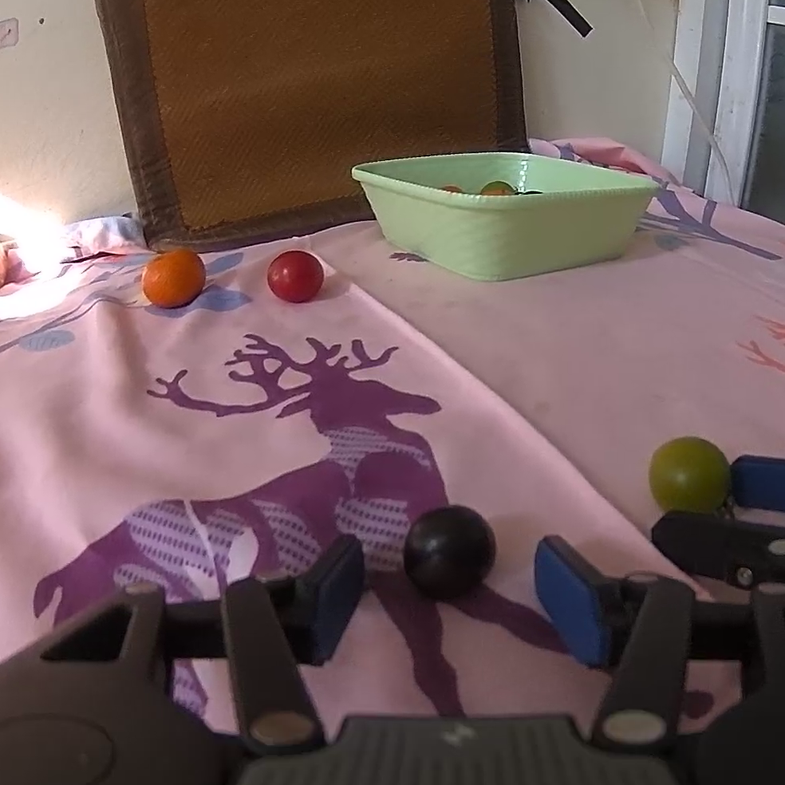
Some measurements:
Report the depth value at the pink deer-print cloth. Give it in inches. 11.0
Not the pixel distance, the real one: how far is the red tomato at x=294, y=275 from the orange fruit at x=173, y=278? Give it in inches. 2.8
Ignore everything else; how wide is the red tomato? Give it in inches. 1.2
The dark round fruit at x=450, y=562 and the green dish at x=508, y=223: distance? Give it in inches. 8.4
